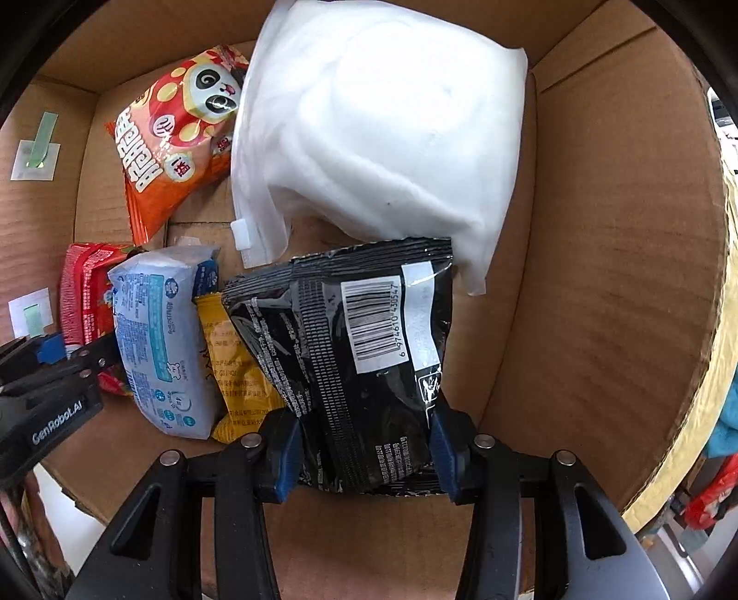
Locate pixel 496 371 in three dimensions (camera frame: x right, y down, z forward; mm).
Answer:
(71, 33, 145)

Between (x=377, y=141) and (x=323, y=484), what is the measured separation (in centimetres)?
12.3

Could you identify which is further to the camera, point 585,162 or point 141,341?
point 141,341

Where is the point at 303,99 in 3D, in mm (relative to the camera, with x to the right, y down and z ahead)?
(-20, -65, 68)

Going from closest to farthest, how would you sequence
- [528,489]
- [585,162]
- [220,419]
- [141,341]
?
[528,489], [585,162], [141,341], [220,419]

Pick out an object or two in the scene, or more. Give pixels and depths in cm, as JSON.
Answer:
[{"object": "black snack bag", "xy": [365, 351], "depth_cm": 8.4}]

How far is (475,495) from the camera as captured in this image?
6.0 centimetres

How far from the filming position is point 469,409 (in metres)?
0.150

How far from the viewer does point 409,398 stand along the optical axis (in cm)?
8.9

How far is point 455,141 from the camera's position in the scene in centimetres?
7.1

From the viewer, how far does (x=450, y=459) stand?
69mm

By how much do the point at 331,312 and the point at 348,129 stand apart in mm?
54

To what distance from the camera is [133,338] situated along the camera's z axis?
0.348ft

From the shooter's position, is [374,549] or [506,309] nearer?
[374,549]

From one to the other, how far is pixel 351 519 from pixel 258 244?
0.131 metres

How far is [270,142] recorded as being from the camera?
0.247 ft

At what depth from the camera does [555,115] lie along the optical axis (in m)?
0.096
